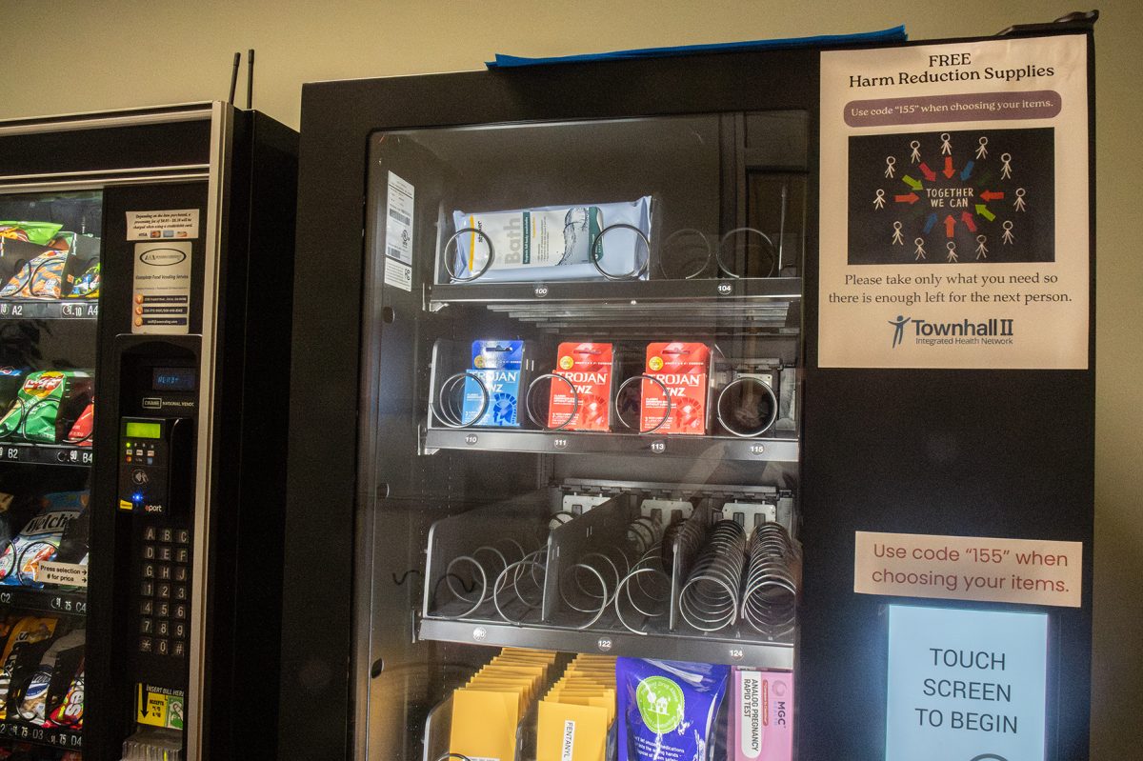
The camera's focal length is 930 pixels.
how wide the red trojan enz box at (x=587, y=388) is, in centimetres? The red trojan enz box at (x=587, y=388): about 6.5cm.
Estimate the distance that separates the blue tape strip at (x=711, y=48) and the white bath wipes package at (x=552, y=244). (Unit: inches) Roughly 10.6in.
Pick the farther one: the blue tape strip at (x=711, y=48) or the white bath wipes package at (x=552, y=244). Probably the white bath wipes package.
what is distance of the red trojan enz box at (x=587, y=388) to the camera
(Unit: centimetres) It's about 100.4cm away.
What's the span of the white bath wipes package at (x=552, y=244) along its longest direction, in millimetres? Probably 214mm.
